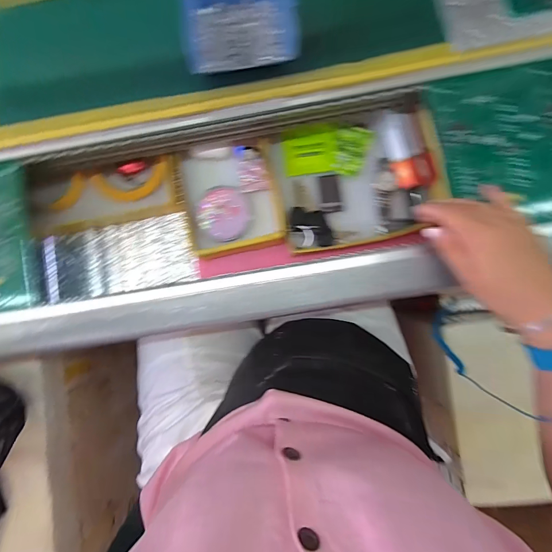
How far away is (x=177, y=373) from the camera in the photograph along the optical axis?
492 millimetres

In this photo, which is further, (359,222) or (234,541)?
(359,222)

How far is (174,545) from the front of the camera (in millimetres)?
227

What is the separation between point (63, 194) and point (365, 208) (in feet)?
1.30

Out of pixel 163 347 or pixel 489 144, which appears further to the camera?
pixel 163 347

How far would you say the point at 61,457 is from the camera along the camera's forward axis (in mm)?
583

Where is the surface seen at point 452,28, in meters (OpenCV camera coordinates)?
(0.177, -0.256, 0.373)

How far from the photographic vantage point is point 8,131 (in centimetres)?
34.9

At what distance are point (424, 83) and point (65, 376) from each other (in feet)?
2.43

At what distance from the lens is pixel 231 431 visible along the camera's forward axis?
359mm

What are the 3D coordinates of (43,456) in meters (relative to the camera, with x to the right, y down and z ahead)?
(-0.398, 0.306, 0.543)

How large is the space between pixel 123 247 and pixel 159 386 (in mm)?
215

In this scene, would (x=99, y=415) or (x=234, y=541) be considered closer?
(x=234, y=541)

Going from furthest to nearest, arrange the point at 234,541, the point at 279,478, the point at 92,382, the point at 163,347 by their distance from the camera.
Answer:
the point at 92,382, the point at 163,347, the point at 279,478, the point at 234,541

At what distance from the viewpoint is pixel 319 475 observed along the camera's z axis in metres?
0.28

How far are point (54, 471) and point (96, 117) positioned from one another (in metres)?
0.59

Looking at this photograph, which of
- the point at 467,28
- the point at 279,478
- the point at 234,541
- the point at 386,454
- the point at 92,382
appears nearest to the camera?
the point at 234,541

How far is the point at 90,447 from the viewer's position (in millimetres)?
697

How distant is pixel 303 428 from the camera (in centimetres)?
33.9

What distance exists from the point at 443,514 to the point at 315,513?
0.09 meters

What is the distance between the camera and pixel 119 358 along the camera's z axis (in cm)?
83.0

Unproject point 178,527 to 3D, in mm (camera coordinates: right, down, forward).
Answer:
(-71, 178, 240)

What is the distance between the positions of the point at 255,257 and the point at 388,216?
0.18m
